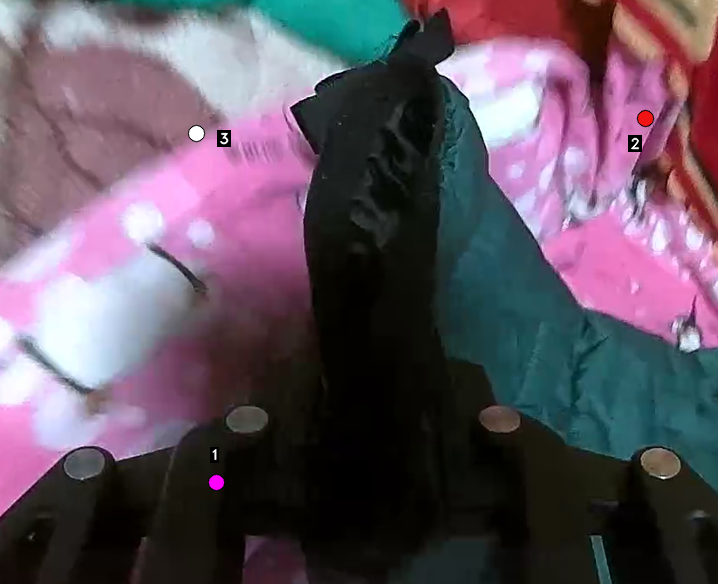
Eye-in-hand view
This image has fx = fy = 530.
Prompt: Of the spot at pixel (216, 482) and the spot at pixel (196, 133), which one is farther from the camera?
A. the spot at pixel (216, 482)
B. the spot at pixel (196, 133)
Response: B.

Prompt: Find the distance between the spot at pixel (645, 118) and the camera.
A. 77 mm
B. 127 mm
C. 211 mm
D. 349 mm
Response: C.

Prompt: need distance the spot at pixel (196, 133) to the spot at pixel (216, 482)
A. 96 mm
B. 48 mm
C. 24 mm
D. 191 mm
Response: A.

